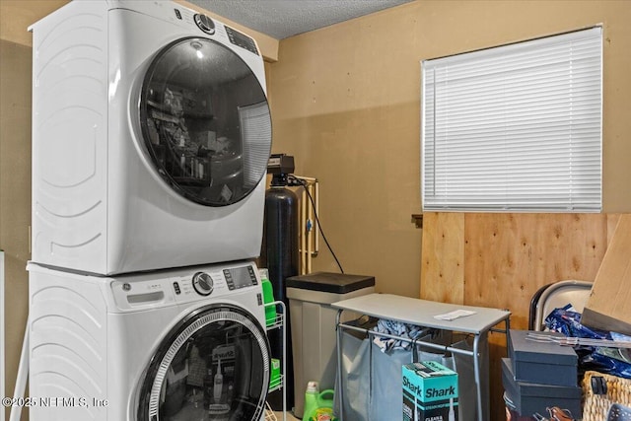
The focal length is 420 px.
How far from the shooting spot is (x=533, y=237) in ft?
7.51

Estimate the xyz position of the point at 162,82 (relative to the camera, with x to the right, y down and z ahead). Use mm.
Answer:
(-539, -451, 1493)

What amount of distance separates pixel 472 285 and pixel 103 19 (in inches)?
86.5

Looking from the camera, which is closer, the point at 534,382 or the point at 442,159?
the point at 534,382

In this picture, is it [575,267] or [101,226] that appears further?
[575,267]

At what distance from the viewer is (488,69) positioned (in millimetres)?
2508

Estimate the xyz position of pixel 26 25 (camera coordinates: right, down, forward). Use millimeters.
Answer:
(-1433, -918, 2102)

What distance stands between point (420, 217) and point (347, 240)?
59 cm

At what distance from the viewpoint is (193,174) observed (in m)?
1.60

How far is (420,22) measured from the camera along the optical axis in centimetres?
274

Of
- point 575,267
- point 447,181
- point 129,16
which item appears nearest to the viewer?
point 129,16

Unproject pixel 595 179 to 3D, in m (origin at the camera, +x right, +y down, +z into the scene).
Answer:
(1.45, -0.16, 2.20)

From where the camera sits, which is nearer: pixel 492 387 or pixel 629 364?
pixel 629 364

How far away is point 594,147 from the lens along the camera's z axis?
221 centimetres

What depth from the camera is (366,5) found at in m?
2.83

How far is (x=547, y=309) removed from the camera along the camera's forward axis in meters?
2.14

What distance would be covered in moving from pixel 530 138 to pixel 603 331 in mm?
1100

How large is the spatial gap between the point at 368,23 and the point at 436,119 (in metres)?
0.88

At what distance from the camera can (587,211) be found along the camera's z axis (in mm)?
2223

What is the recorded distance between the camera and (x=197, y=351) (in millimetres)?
1658

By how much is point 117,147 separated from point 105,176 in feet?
0.37

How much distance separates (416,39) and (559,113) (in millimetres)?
998

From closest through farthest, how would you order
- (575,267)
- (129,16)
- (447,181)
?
1. (129,16)
2. (575,267)
3. (447,181)
